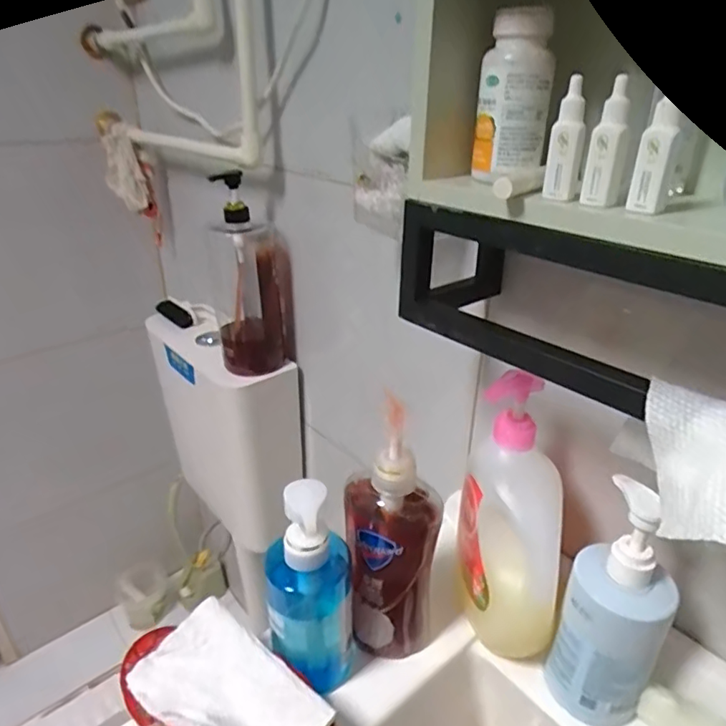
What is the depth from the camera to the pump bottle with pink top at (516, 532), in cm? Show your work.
Edge pixels: (522, 370), (500, 656)
True size parallel to the image plane ~ 25.2 cm
Size in the image = sqrt((522 - 500)**2 + (656 - 370)**2) = 287 px
Focal length ~ 540 px
Distance = focal length * true size / size in the image = 540 * 25.2 / 287 = 47.4 cm
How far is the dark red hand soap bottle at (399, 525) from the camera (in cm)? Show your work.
Edge pixels: (392, 394), (392, 659)
True size parallel to the image plane ~ 21.9 cm
Size in the image = 659 - 394 = 265 px
Distance = focal length * true size / size in the image = 540 * 21.9 / 265 = 44.6 cm
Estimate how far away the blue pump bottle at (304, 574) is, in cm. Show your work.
Edge pixels: (310, 478), (317, 693)
True size parallel to the image plane ~ 17.1 cm
Size in the image = sqrt((317 - 310)**2 + (693 - 478)**2) = 215 px
Distance = focal length * true size / size in the image = 540 * 17.1 / 215 = 42.9 cm
